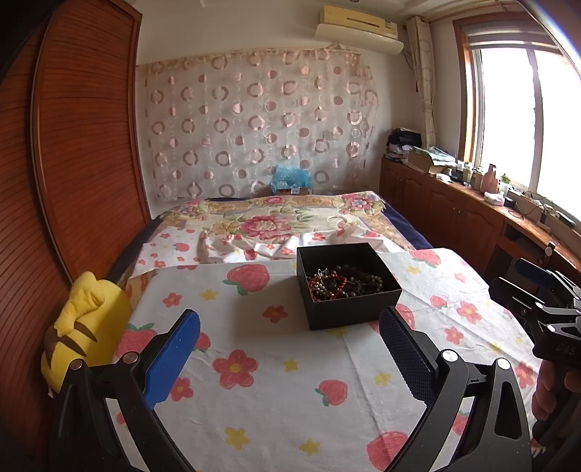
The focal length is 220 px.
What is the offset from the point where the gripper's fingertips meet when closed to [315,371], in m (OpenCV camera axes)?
(0.030, 0.112, 0.104)

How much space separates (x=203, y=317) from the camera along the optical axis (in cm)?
30.5

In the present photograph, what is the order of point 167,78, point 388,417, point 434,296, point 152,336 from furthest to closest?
point 167,78 > point 434,296 > point 152,336 > point 388,417

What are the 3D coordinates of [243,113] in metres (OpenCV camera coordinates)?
(-0.419, -1.209, 1.726)

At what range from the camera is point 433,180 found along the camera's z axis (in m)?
1.416

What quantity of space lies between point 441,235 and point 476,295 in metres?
1.351

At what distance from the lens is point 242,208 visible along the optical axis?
1.373 m

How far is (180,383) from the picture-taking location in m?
0.209

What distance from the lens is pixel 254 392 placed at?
0.211m

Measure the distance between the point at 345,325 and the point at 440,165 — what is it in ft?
5.756

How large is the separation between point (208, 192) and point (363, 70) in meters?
1.983

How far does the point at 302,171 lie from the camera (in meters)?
2.064

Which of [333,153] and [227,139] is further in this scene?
[333,153]

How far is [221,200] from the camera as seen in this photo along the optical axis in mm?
1430

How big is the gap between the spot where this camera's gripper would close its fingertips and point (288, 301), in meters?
0.213

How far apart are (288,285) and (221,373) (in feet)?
0.606

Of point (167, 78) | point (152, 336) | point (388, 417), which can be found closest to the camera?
point (388, 417)

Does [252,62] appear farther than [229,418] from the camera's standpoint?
Yes

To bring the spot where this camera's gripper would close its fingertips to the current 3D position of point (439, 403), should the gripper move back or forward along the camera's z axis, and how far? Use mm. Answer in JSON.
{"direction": "back", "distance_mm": 90}

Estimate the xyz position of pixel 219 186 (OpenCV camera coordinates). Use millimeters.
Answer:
(-689, -590, 2044)

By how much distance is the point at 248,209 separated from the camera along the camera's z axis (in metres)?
1.365

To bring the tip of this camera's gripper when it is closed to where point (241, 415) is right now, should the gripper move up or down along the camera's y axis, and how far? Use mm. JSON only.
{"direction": "down", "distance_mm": 145}

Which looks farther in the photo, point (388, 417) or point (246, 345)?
point (246, 345)

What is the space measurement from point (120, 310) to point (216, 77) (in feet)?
6.558

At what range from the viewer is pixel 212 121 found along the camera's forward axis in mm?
1717

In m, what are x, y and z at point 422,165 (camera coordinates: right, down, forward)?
(1.095, -0.679, 1.523)

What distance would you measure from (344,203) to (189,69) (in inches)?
72.72
